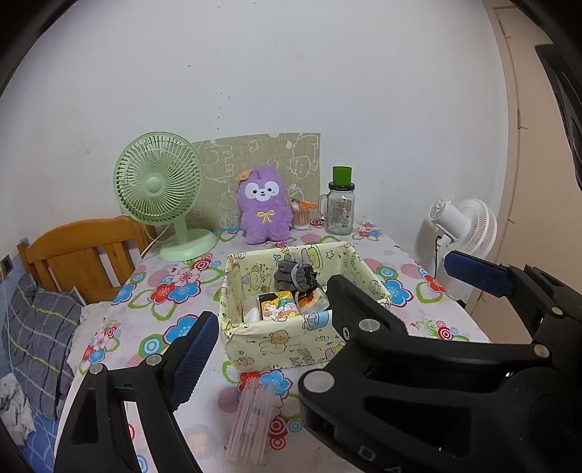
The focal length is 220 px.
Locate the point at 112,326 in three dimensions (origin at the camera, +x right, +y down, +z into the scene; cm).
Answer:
(-34.7, 13.8, 30.9)

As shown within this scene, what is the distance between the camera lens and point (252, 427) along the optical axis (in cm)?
17.5

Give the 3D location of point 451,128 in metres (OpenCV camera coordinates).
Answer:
(0.647, -0.514, 0.639)

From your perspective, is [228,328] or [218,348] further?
[218,348]

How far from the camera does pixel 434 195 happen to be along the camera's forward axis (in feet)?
2.530

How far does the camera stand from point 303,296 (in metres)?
0.329

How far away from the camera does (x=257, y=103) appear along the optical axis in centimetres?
53.3

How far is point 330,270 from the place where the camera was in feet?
1.226

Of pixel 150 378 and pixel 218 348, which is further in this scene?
pixel 218 348

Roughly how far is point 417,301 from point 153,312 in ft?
1.628

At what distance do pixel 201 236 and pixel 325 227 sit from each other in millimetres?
357

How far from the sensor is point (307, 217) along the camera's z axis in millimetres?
644

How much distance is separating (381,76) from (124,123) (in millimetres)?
845

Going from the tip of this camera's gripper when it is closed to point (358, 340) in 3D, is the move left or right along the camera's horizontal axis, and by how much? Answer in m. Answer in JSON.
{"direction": "right", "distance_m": 0.021}

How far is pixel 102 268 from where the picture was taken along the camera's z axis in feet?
2.129

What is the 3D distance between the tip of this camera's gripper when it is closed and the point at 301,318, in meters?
0.093

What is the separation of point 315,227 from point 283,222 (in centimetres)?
12.6

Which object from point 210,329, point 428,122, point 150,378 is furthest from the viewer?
point 428,122

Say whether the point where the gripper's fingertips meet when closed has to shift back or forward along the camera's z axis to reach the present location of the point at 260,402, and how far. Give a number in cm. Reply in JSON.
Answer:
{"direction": "forward", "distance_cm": 7.2}

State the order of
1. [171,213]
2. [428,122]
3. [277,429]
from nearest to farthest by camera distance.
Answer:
1. [277,429]
2. [171,213]
3. [428,122]

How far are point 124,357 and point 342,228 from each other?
23.12 inches

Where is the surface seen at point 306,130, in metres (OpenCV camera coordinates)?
(0.040, -0.370, 0.598)

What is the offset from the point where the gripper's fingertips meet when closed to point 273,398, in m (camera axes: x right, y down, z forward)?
(-0.022, 0.125, 0.080)

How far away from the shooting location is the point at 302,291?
328mm

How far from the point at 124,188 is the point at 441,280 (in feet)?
4.587

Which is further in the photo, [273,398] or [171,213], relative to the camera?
[171,213]

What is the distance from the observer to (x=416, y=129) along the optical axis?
632 mm
